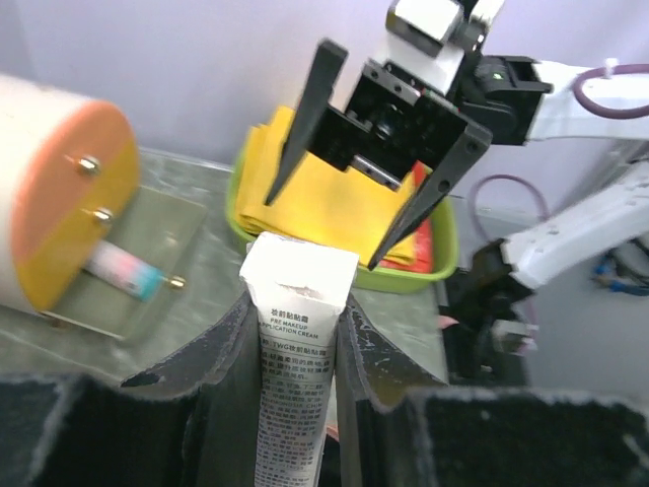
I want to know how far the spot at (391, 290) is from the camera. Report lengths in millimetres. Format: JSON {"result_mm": 684}
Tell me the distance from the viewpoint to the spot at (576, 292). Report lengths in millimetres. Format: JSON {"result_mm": 790}
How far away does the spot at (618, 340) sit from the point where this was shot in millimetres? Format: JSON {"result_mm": 739}
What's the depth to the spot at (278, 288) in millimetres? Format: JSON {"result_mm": 122}
